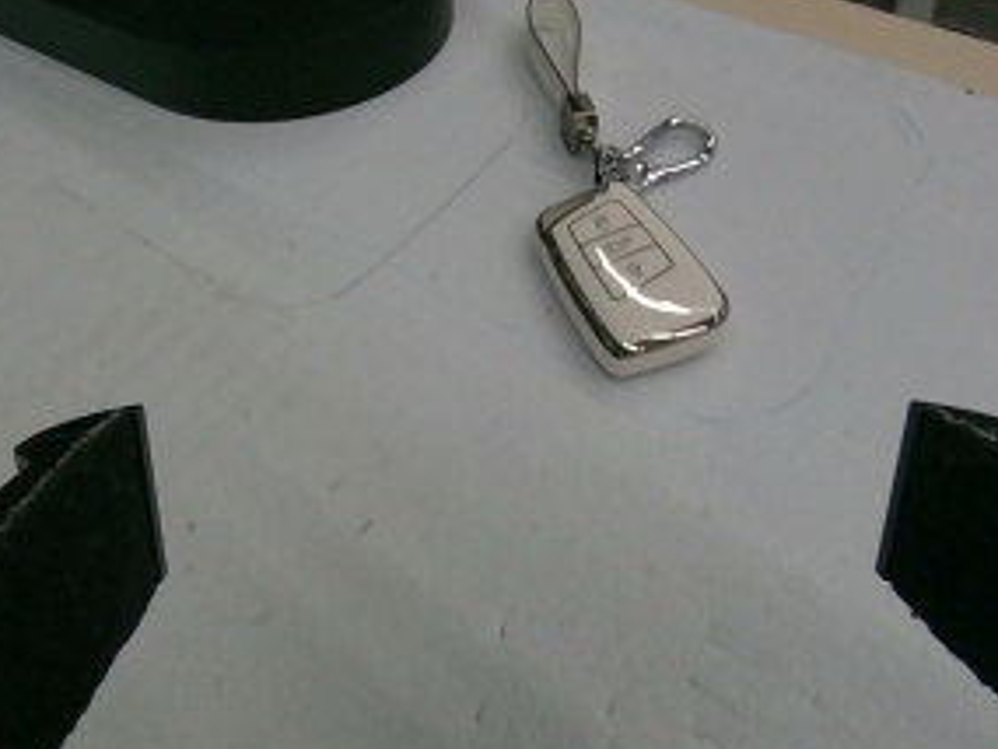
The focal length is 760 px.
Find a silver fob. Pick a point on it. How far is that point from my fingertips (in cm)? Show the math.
Where the fingertips would meet: at (497, 446), depth ≈ 11.2 cm
Silver fob: at (642, 292), depth ≈ 21.5 cm
Forward = object depth − fingertip depth = 21.5 − 11.2 = 10.3 cm
Right of the fingertips ≈ 4.9 cm
Down from the fingertips ≈ -3.7 cm
Distance = √(forward² + right² + down²) = √(10.3² + 4.9² + (-3.7)²) = 12.0 cm
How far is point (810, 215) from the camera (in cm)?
25.4
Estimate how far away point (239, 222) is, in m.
0.258
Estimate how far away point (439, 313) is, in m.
0.232
